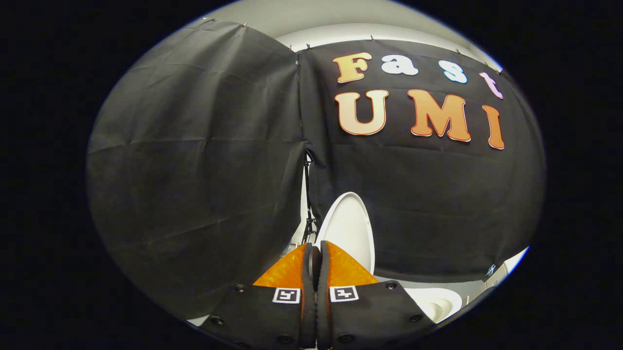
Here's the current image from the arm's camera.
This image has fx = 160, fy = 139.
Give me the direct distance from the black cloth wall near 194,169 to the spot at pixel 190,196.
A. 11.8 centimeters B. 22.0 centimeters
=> A
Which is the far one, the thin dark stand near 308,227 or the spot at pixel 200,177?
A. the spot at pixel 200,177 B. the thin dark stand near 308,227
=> B
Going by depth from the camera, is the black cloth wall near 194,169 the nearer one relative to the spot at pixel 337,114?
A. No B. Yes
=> B
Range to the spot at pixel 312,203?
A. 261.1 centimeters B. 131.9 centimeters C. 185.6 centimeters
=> B
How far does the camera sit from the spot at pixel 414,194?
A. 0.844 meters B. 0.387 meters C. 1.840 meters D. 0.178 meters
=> A
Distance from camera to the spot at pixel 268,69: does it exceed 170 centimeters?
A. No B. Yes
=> A
